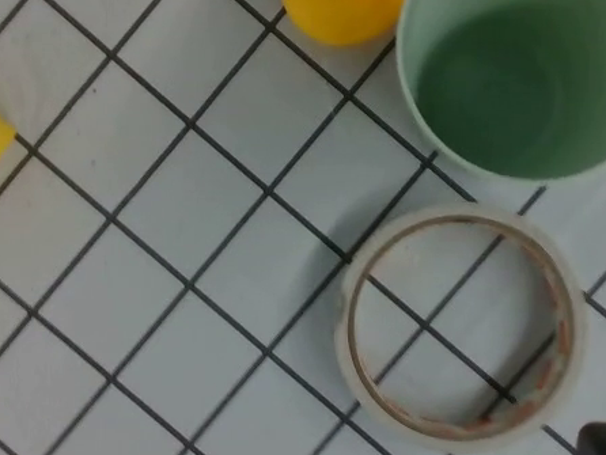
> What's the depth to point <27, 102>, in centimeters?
Roughly 33.5 cm.
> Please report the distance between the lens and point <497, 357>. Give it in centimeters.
Roughly 31.4 cm.
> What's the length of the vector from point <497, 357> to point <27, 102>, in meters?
Roughly 0.209 m.
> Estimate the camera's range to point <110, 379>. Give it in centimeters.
Roughly 32.6 cm.
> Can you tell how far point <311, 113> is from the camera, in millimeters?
Roughly 326 mm.
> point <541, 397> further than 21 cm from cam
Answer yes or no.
Yes.
